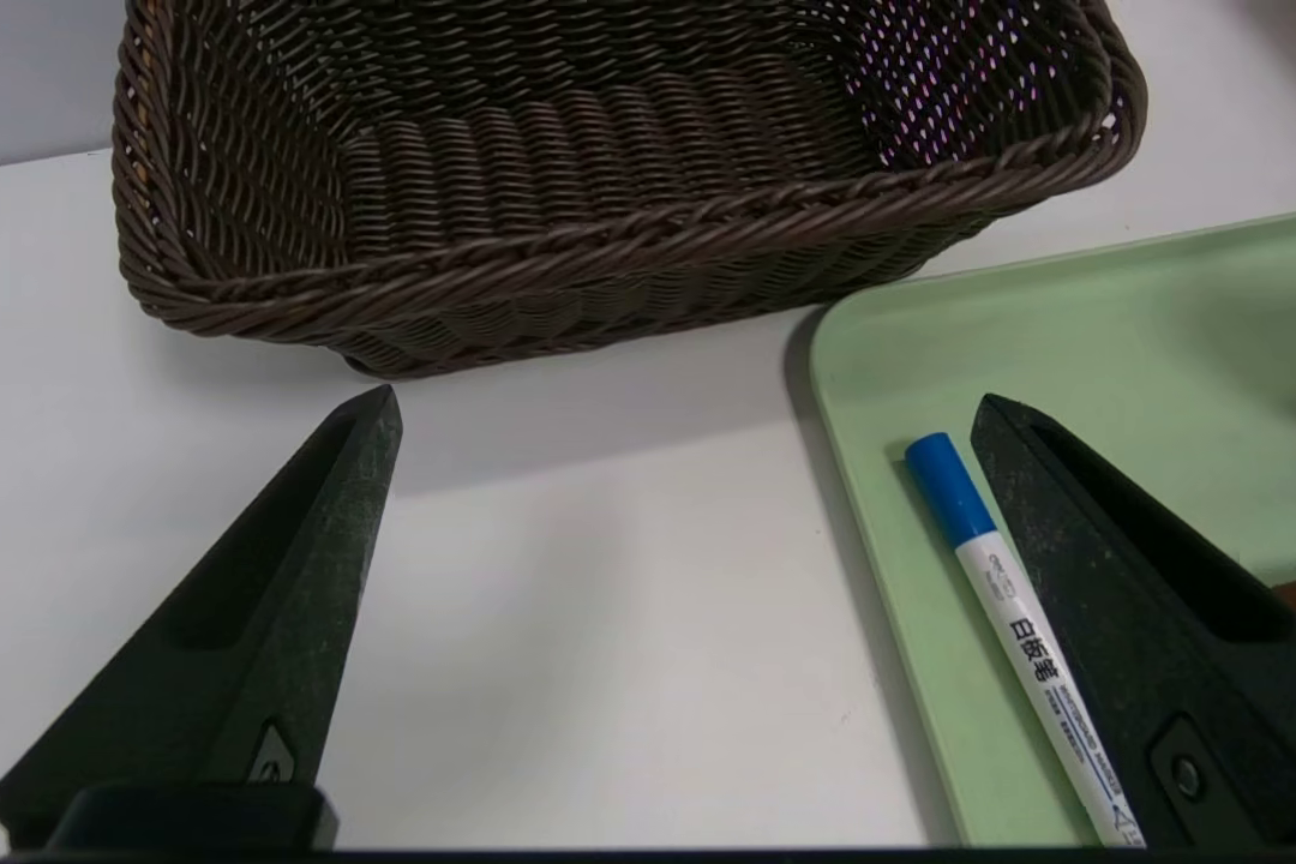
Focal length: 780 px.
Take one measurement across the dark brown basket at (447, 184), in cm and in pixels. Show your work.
True size ≈ 27.2 cm
Opposite edges: (114, 189), (1074, 189)
Size in pixels = 1074 - 114 = 960 px
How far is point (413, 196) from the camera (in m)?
0.328
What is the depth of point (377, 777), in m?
0.242
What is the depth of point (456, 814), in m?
0.236
